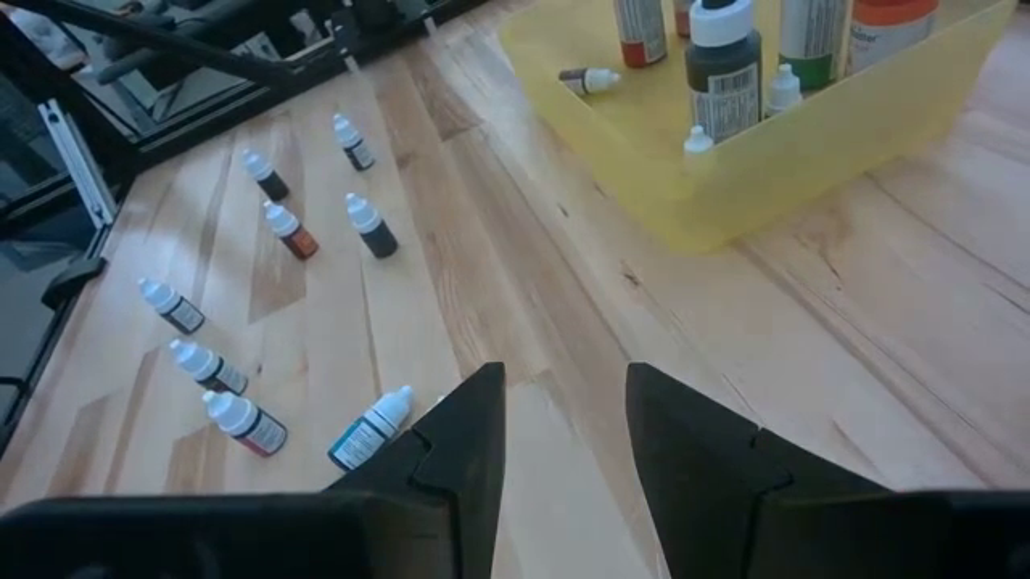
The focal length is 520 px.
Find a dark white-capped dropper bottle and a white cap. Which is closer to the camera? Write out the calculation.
Dark white-capped dropper bottle: pixel (366, 219), depth ≈ 33.9 cm
White cap: pixel (784, 87), depth ≈ 27.2 cm
Compare the depths: 27.2 < 33.9
Closer to the camera: white cap
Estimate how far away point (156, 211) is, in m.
0.553
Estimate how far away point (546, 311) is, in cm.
28.0
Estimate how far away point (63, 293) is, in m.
0.486
